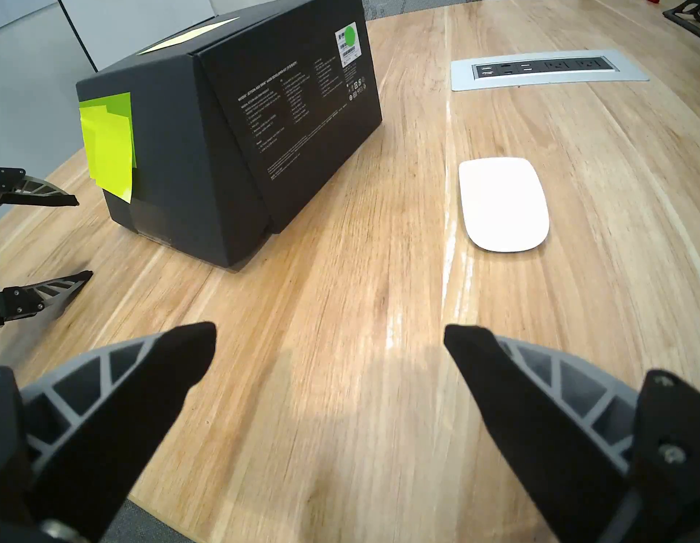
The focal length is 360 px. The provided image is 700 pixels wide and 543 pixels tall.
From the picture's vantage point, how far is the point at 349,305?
23.6cm

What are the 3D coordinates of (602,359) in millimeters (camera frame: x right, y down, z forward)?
(131, 47, 175)

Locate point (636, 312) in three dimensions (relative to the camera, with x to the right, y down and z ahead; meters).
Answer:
(0.161, 0.025, 0.186)

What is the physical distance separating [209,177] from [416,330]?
0.556 ft

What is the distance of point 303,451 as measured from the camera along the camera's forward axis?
180 millimetres

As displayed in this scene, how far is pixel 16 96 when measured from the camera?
53.33 inches

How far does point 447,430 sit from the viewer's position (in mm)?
172

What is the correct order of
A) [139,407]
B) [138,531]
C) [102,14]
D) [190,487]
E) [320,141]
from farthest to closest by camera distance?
[102,14]
[138,531]
[320,141]
[190,487]
[139,407]

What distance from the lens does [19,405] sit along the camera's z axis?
5.4 centimetres

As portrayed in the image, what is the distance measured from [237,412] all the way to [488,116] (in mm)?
366

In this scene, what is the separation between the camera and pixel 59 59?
1528 millimetres

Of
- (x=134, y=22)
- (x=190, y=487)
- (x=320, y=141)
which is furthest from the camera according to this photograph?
(x=134, y=22)

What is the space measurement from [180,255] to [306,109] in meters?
0.177

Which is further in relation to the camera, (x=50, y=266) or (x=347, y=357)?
(x=50, y=266)

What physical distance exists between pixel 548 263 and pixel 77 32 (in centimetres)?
227.7

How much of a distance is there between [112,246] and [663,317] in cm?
47.2

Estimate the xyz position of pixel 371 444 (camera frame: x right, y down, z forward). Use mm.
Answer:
(11, 85, 176)

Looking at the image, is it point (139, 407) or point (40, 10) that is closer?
point (139, 407)

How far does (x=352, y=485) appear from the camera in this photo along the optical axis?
0.164 meters

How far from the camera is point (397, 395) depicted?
7.45 inches

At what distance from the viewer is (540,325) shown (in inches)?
7.74

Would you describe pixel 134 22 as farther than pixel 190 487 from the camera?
Yes

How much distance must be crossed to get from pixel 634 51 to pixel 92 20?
231.0 centimetres
